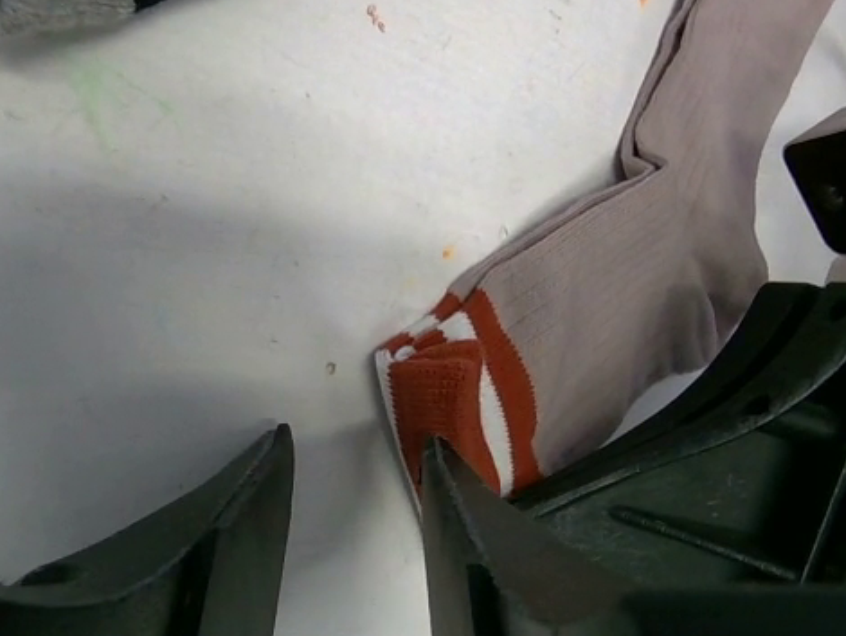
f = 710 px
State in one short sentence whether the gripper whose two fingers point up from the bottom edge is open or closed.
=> The gripper is open.
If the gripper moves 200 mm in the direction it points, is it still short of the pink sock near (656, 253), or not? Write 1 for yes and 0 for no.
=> 0
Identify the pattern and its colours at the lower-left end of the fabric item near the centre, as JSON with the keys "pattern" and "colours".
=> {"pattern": "stripes", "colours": ["rust orange", "white"]}
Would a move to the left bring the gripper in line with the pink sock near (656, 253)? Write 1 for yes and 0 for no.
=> 0
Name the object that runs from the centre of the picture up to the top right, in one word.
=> Sock
